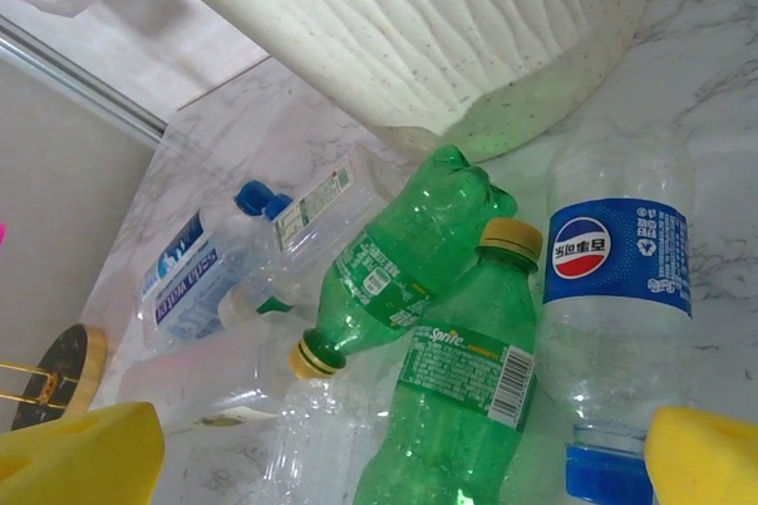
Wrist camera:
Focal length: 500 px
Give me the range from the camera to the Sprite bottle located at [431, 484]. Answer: 197 mm
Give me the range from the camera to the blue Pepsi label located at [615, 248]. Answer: 189 mm
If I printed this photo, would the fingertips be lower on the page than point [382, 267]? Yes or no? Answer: yes
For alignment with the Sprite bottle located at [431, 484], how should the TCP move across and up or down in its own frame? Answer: 11 mm to the right and 100 mm down
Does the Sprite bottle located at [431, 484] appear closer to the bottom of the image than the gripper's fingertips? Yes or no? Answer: yes
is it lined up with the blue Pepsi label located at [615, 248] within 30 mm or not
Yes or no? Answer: no
